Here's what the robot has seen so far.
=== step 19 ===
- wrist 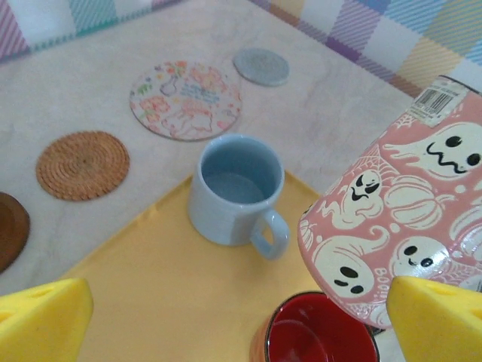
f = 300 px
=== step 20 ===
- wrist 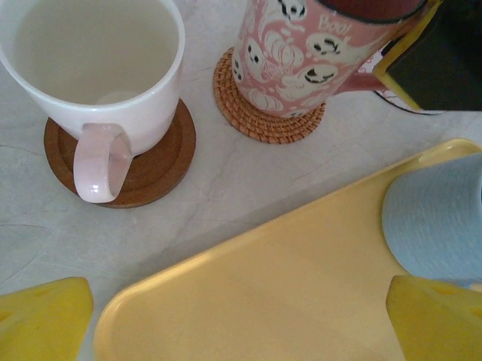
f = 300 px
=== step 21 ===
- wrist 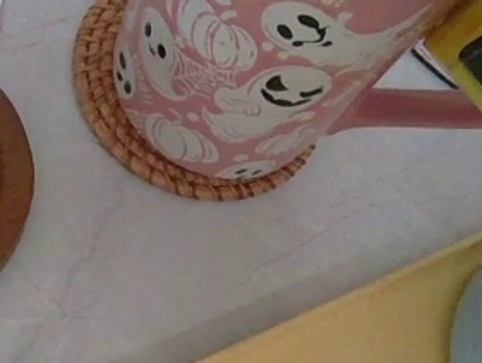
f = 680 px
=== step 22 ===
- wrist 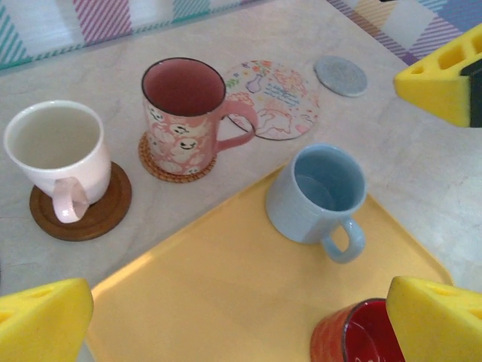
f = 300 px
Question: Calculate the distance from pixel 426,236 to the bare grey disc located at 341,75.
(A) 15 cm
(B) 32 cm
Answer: (B) 32 cm

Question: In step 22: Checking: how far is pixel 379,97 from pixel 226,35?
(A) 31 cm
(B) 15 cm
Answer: (A) 31 cm

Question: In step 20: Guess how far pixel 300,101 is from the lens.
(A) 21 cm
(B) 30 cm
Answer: (A) 21 cm

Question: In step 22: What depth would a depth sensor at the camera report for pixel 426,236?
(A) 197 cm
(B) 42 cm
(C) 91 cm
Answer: (B) 42 cm

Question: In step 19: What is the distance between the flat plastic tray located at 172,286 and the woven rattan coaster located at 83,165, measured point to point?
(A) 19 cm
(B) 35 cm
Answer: (A) 19 cm

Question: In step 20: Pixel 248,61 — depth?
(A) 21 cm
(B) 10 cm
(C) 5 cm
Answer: (A) 21 cm

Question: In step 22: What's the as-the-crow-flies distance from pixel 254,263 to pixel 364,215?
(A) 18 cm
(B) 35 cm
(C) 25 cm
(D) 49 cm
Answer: (A) 18 cm

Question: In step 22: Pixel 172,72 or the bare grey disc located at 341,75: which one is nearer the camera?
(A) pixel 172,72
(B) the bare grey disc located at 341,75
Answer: (A) pixel 172,72

